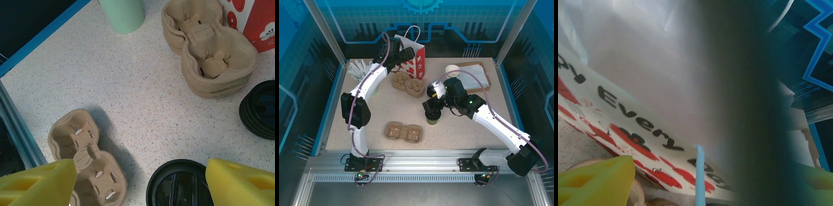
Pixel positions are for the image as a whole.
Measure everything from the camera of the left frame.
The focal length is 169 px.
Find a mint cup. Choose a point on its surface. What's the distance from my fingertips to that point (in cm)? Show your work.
Where the fingertips would meet: at (140, 167), depth ≈ 9.3 cm
Mint cup: at (122, 14), depth ≈ 42.7 cm
Forward = object depth - fingertip depth = 42.7 - 9.3 = 33.4 cm
Right of the fingertips ≈ -4.1 cm
Down from the fingertips ≈ -26.5 cm
Total distance = √(forward² + right² + down²) = √(33.4² + (-4.1)² + (-26.5)²) = 42.8 cm
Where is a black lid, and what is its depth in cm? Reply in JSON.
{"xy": [180, 185], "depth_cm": 18.8}
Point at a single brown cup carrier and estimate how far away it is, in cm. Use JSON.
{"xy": [88, 165], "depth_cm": 30.6}
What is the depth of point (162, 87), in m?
0.38
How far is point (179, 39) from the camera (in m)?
0.32
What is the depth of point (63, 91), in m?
0.45
